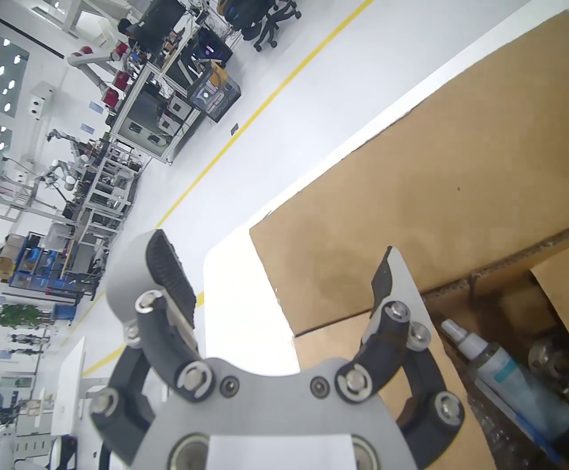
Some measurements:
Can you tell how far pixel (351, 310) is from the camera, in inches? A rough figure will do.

Its depth is about 7 in.

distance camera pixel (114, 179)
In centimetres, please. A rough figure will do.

417 cm from the camera.

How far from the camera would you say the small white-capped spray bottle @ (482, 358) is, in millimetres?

The depth is 199 mm.

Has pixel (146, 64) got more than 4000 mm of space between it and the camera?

no

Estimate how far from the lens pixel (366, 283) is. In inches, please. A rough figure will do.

That's 7 in.

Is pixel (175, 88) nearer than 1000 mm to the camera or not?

no

